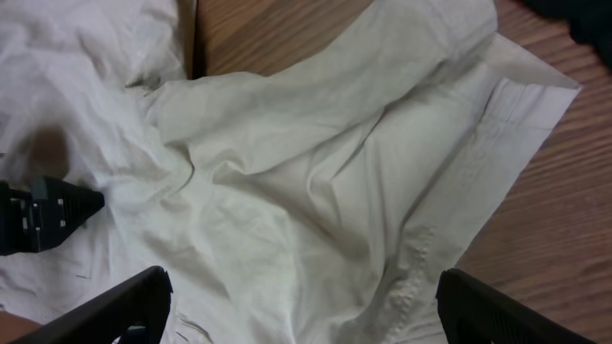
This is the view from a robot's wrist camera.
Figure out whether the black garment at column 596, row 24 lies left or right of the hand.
right

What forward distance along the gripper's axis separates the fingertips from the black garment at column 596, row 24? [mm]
151

